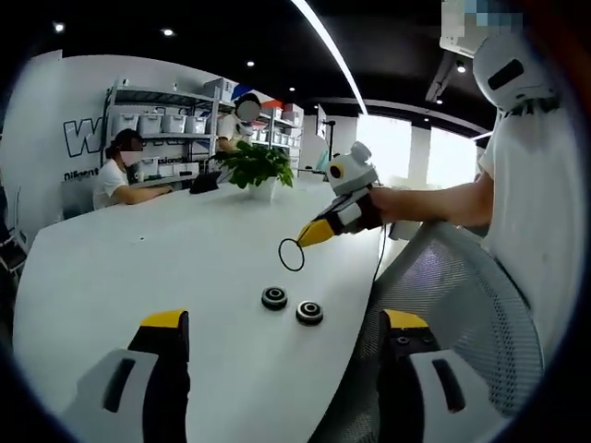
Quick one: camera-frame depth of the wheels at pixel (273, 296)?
0.30 m.
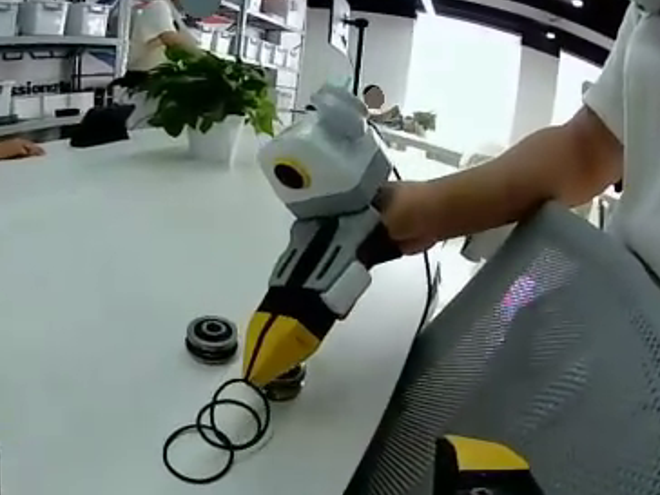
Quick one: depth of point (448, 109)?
5.26 m.
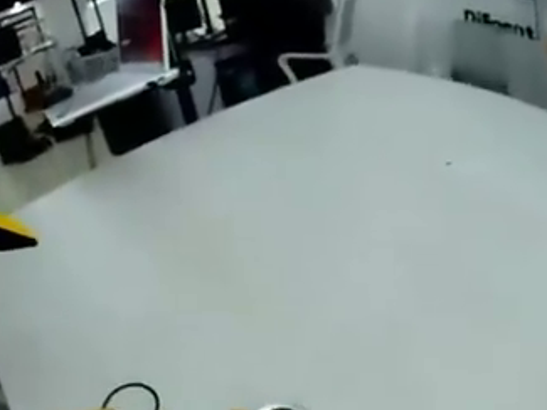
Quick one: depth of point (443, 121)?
0.63 m.
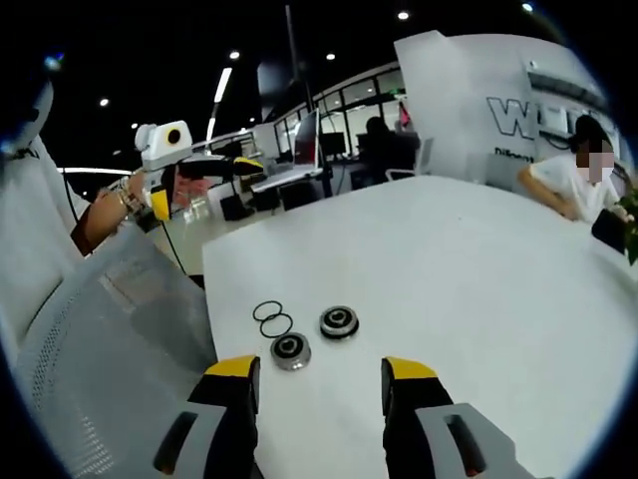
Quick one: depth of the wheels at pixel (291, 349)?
0.20 m.
